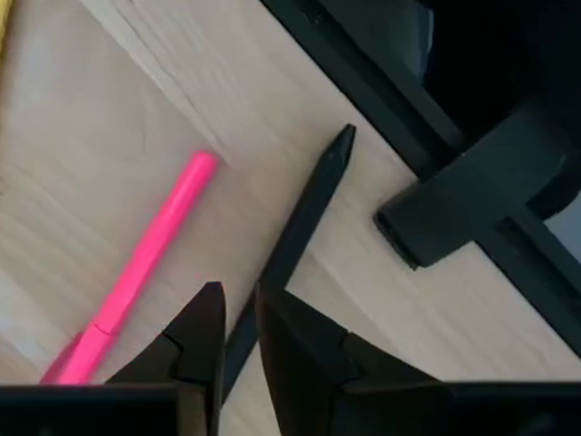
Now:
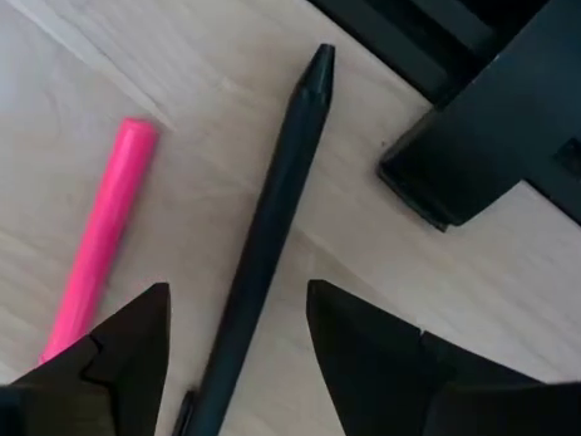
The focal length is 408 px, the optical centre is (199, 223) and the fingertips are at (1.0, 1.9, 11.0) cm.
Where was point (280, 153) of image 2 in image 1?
[306, 196]
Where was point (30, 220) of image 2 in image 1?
[103, 214]
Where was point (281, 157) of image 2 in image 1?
[306, 198]
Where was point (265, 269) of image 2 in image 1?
[282, 277]
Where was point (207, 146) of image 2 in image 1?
[251, 179]
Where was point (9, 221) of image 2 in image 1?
[86, 212]
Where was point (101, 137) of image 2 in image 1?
[172, 159]
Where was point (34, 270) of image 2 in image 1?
[98, 253]
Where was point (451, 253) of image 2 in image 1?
[417, 287]
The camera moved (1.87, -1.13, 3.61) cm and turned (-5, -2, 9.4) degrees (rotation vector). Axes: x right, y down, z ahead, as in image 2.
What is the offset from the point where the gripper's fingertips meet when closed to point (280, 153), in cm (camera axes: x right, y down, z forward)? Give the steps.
In image 1: (306, 196)
Lens distortion: small
With the camera's turn undone = (306, 196) rotated by (5, 2, -9.4) degrees = (314, 141)
Shift in x = 314 - 280 = 34 px
Pixels from centre = 314 - 199 = 115 px
Depth = (focal length × move right - pixels from centre × move ahead) / shift = (408 × 1.87 - 115 × 3.61) / 34 = (762.96 - 415.15) / 34 = 347.81 / 34 = 10.2 cm
Right of the camera = (x - centre x) × depth / focal length = (280 - 199) × 10.2 / 408 = 2.0 cm
Down from the camera = (y - centre y) × depth / focal length = (153 - 223) × 10.2 / 408 = -1.8 cm
From the fingertips = (right, down, depth) - fingertips = (2.0, -1.8, 10.2) - (1.0, 1.9, 11.0) = (1.0, -3.7, -0.8) cm
Between the fingers? no
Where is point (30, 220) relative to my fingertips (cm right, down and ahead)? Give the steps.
In image 1: (103, 214)
Lens distortion: small
With the camera's turn undone = (103, 214) rotated by (5, 2, -9.4) degrees = (114, 193)
Shift in x = 114 - 30 = 84 px
Pixels from centre = 114 - 199 = -85 px
Depth = (focal length × move right - pixels from centre × move ahead) / shift = (408 × 1.87 - (-85) × 3.61) / 84 = (762.96 - (-306.85)) / 84 = 1069.81 / 84 = 12.7 cm
Right of the camera = (x - centre x) × depth / focal length = (30 - 199) × 12.7 / 408 = -5.3 cm
Down from the camera = (y - centre y) × depth / focal length = (220 - 223) × 12.7 / 408 = -0.1 cm
From the fingertips = (right, down, depth) - fingertips = (-5.3, -0.1, 12.7) - (1.0, 1.9, 11.0) = (-6.3, -2.0, 1.7) cm
Between the fingers? no
